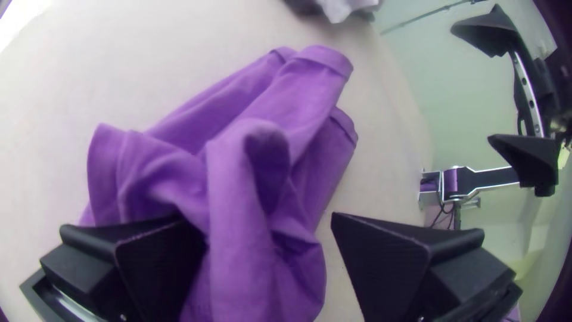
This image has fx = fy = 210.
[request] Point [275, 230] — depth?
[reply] Approx. 0.107 metres
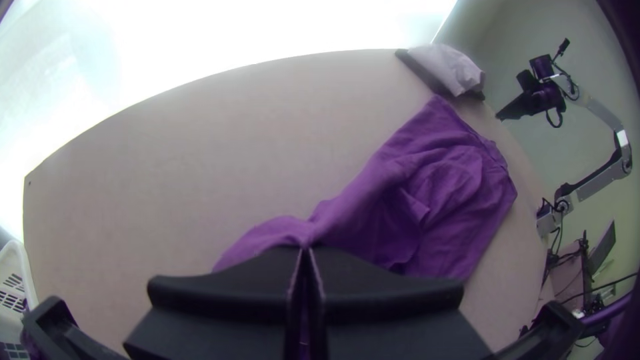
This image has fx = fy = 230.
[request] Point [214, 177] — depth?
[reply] Approx. 0.247 metres
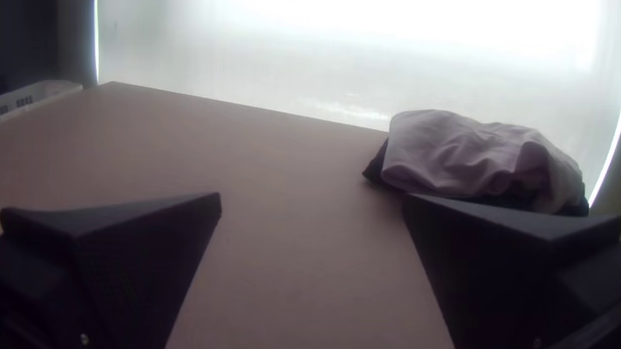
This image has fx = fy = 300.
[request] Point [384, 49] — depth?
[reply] Approx. 0.596 metres
